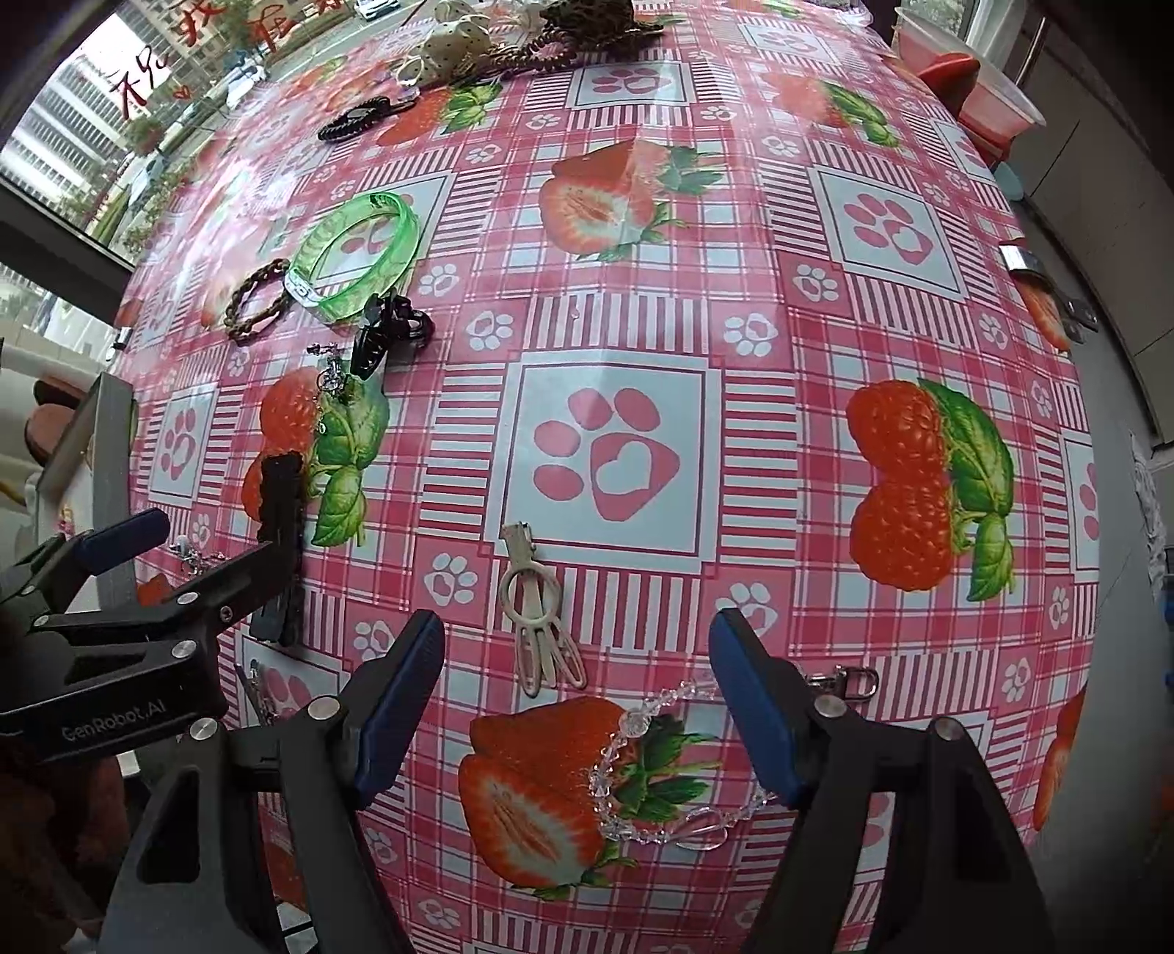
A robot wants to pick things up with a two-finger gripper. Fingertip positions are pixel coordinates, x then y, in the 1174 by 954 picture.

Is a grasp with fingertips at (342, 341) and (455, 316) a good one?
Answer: Yes

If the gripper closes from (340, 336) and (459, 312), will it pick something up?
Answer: Yes

